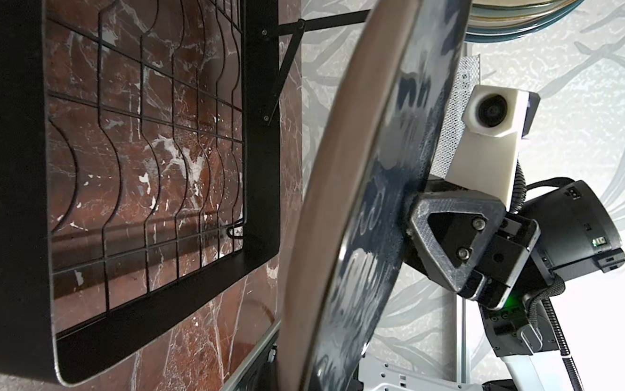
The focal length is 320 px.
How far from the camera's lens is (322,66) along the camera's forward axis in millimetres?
815

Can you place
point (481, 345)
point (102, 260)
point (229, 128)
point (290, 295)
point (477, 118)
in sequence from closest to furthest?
point (290, 295), point (102, 260), point (477, 118), point (229, 128), point (481, 345)

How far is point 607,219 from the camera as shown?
25.9 cm

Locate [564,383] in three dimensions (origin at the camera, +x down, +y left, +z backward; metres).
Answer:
(0.194, -0.277, -0.364)

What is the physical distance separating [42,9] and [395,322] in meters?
0.826

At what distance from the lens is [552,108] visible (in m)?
0.712

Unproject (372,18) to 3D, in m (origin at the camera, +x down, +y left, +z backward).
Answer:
(-0.038, -0.013, -0.073)

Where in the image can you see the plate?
(407,138)

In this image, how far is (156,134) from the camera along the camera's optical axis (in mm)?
273

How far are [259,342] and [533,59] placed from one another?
0.778m

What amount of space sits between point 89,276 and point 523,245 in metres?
0.296

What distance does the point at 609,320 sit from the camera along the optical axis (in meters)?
0.706

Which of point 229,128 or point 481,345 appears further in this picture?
point 481,345

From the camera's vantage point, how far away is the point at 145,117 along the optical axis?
0.256 metres

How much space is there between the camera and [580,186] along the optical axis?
0.904 ft

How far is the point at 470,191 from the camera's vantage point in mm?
212

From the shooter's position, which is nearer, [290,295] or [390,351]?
[290,295]

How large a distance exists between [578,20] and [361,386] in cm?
80.1
